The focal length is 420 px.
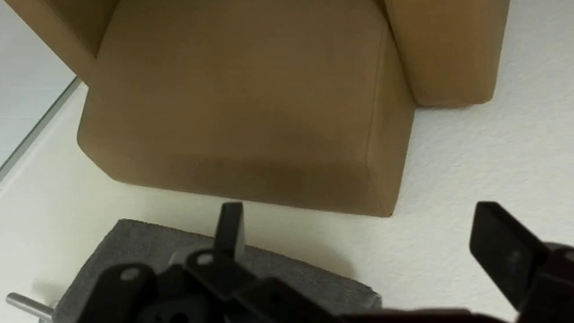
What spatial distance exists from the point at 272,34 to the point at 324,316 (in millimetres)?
524

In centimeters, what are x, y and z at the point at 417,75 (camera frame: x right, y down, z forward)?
(16.5, -10.9, 54.3)

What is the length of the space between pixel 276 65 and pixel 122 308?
487 millimetres

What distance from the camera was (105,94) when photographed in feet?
2.346

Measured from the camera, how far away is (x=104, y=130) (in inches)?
27.32

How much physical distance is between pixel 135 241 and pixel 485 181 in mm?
465

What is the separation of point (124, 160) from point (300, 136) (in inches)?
13.26

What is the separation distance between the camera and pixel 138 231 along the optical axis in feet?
1.888

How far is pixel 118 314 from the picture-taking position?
0.298 feet

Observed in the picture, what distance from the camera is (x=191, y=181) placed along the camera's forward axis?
26.19 inches

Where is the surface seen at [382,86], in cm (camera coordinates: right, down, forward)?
(11.4, -8.9, 51.3)

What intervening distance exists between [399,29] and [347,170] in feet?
0.567

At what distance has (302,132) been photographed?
0.513 meters

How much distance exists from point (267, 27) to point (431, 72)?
221mm

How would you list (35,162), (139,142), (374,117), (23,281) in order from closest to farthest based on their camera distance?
1. (374,117)
2. (139,142)
3. (23,281)
4. (35,162)

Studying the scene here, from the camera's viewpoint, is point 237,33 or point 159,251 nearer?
point 159,251

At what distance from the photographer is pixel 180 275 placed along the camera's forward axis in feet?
0.372

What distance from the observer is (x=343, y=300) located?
0.392m

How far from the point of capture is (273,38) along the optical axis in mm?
566

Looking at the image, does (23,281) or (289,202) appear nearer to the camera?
(289,202)

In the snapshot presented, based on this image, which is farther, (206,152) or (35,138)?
(35,138)

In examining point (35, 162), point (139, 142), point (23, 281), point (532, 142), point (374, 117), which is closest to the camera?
point (374, 117)

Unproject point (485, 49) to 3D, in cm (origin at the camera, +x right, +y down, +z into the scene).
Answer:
(23.2, -13.1, 50.4)
